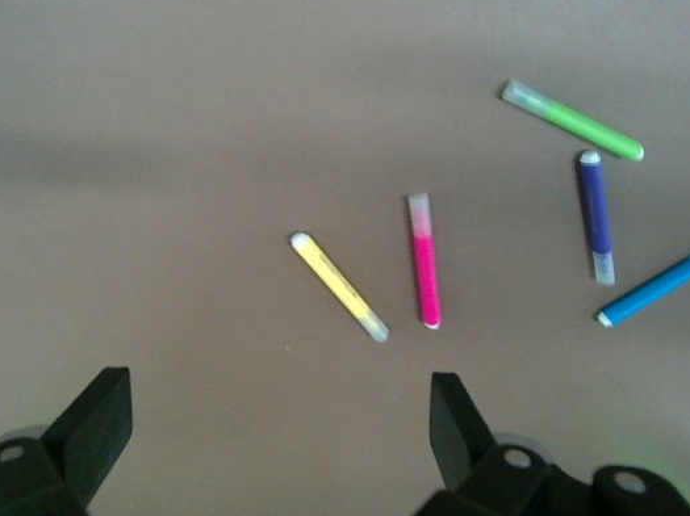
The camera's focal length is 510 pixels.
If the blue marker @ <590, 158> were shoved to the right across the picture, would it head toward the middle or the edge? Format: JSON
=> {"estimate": "the edge"}
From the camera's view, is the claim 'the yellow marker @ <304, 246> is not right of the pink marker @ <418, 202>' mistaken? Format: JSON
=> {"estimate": "no"}
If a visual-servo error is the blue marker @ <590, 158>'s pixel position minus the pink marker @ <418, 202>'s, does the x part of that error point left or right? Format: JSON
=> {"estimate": "right"}
